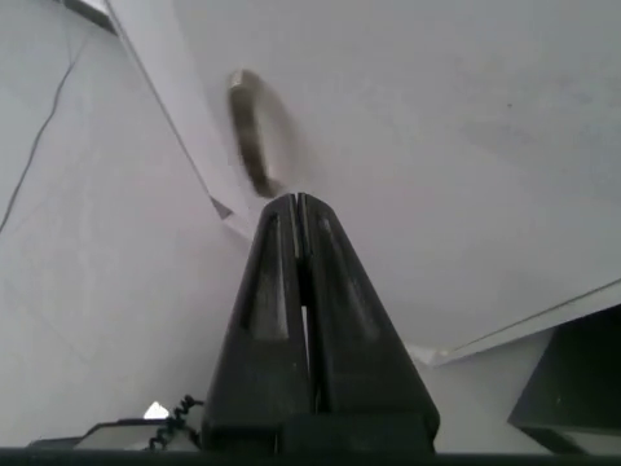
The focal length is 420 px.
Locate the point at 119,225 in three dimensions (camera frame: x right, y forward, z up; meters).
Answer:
(-0.500, 1.055, 0.019)

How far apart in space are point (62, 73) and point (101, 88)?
0.574 ft

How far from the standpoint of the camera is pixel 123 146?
1149 millimetres

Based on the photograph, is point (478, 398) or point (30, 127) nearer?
point (478, 398)

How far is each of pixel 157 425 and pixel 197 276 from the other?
33.4cm

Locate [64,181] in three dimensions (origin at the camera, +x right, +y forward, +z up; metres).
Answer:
(-0.699, 1.126, 0.145)

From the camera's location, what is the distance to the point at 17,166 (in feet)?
3.81

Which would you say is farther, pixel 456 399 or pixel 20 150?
pixel 20 150

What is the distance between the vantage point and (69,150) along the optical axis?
1.17m

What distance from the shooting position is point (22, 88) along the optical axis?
1.27 metres

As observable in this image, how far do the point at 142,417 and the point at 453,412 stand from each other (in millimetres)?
651

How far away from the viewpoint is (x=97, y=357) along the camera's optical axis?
96.3cm

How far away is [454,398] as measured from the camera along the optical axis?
2.798ft

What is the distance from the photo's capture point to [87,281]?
1025mm

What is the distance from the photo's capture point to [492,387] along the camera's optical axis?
85.4cm

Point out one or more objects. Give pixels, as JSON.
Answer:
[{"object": "door handle", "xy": [252, 115]}]

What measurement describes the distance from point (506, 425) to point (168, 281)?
767 mm
